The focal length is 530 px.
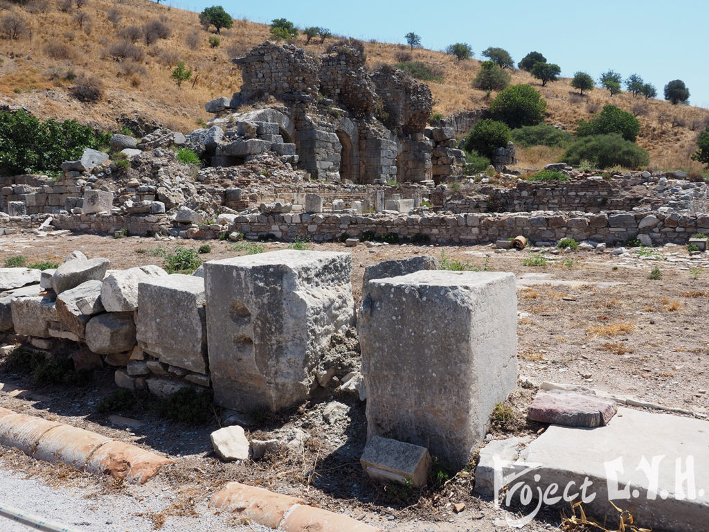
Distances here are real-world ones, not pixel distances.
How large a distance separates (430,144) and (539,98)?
21.5 m

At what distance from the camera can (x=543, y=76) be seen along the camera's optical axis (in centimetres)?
5872

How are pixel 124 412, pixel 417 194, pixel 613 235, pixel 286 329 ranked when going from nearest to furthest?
1. pixel 286 329
2. pixel 124 412
3. pixel 613 235
4. pixel 417 194

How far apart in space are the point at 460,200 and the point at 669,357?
13431 mm

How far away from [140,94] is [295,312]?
103 ft

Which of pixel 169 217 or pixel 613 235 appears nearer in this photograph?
pixel 613 235

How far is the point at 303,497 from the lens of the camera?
2.99 meters

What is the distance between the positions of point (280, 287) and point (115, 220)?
12594 mm

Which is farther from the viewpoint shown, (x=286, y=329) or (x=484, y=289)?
(x=286, y=329)

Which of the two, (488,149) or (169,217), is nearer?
(169,217)

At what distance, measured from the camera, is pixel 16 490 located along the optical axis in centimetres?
320

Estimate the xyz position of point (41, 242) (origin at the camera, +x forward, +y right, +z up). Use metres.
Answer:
(13.25, -7.81, 0.58)

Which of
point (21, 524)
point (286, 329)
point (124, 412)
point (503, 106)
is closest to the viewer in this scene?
point (21, 524)

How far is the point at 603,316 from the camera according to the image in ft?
18.9

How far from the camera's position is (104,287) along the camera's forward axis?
4.51 metres

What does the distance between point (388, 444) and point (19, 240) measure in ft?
45.4

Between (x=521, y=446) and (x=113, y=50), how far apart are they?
38.7 metres

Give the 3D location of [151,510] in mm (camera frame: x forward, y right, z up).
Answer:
(2861, -1094, -1318)

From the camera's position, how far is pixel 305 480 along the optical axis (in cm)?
316

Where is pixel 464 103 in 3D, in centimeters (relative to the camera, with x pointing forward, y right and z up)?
(4697, 976, 1435)

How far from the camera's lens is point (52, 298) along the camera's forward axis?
5.10 meters

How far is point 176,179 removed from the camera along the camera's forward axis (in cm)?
1602

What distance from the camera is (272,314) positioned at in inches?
144
